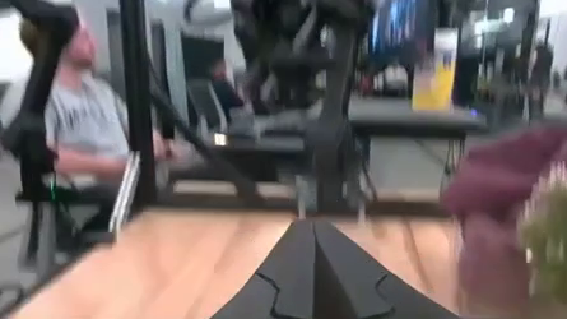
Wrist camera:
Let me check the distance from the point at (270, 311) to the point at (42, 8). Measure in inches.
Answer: approx 36.8 inches
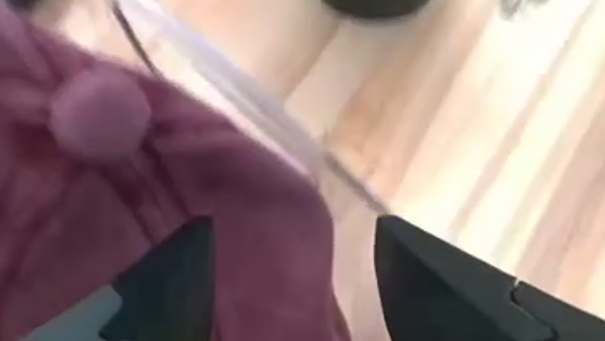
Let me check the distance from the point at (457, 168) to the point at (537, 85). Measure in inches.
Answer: approx 2.2 inches
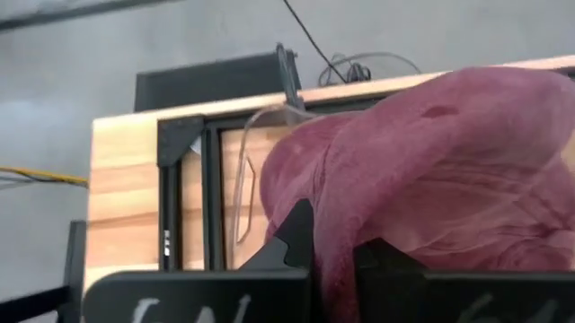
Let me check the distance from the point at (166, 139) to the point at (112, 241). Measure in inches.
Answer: approx 5.7 inches
